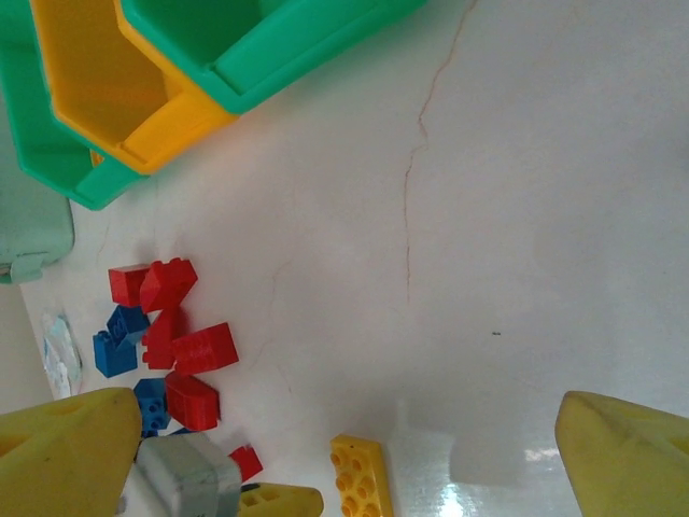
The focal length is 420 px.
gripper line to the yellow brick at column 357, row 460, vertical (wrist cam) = Down: 5.3 inches
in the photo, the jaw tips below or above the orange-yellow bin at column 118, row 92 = Below
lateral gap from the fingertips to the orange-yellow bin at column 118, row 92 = Left: 6.4 inches
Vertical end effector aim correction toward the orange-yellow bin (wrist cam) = Up
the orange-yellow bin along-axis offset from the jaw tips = 9.7 inches
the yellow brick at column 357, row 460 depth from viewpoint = 9.3 inches
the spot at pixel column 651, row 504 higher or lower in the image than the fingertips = Lower
